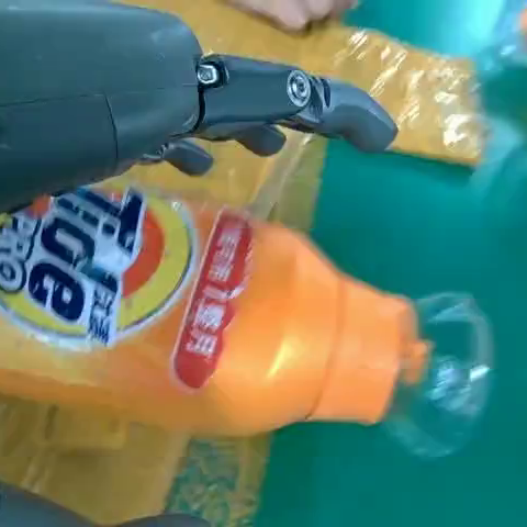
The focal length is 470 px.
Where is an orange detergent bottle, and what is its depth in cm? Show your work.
Pixel: (156, 307)
Edge pixels: (190, 429), (234, 210)
Apparent span = √((234 − 190)² + (429 − 210)²) = 223 px
Physical span ≈ 7.7 cm
Depth = focal length × physical span / apparent span = 470 × 7.7 / 223 = 16.2 cm
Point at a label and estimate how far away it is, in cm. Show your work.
Pixel: (224, 269)
Edge pixels: (187, 387), (241, 215)
Apparent span = √((241 − 187)² + (387 − 215)²) = 180 px
Physical span ≈ 6.3 cm
Depth = focal length × physical span / apparent span = 470 × 6.3 / 180 = 16.4 cm
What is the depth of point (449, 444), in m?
0.193
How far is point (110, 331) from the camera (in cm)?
15.1
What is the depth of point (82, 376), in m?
0.150
